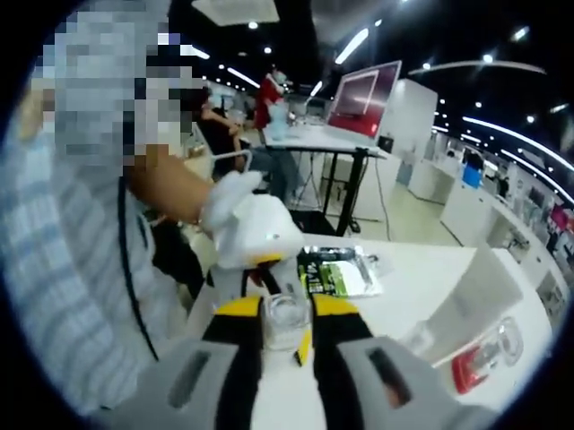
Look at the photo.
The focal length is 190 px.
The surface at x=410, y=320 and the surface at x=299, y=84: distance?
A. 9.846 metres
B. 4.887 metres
B. 4.887 metres
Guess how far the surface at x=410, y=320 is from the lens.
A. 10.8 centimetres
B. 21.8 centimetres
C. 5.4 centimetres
B. 21.8 centimetres
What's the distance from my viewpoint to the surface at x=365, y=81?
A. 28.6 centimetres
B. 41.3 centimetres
B. 41.3 centimetres
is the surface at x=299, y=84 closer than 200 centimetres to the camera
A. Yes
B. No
B. No
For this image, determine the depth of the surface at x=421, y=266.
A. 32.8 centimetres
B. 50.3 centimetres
A. 32.8 centimetres
